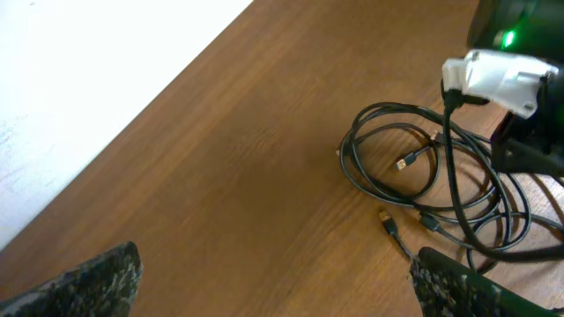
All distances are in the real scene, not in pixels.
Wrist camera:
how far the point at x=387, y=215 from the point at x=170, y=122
Approximately 40.4 cm.
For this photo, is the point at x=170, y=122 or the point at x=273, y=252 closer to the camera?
That would be the point at x=273, y=252.
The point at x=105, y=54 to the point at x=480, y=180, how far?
About 58.5 cm apart.
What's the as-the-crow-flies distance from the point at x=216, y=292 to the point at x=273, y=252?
Best guess: 10.0 cm.
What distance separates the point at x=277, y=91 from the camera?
The point at x=277, y=91 sits about 50.6 cm away.
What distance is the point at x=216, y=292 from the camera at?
40.6 cm.
